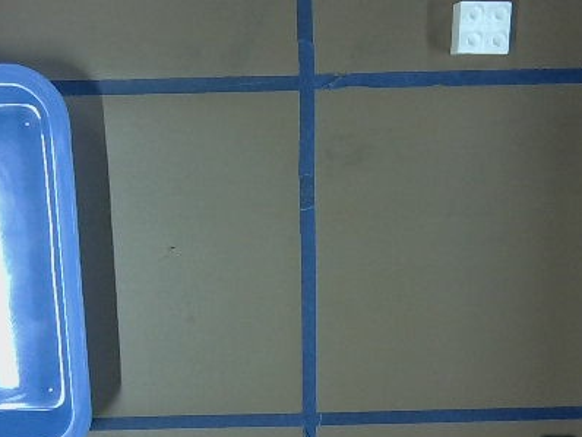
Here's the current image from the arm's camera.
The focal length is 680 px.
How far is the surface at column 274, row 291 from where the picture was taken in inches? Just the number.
18.6
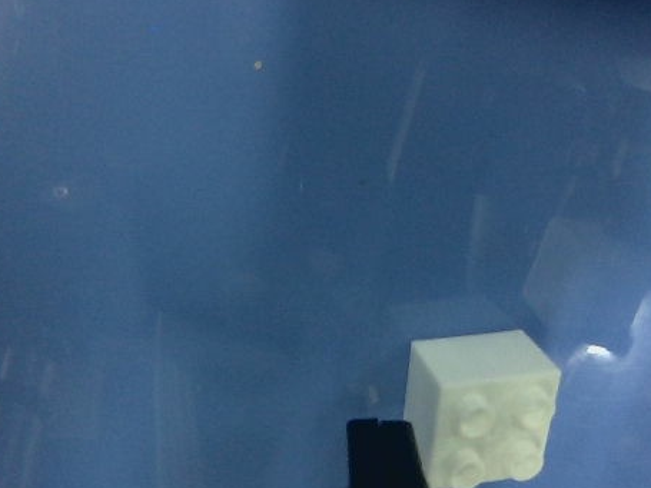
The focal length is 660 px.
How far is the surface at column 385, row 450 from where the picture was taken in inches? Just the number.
5.6
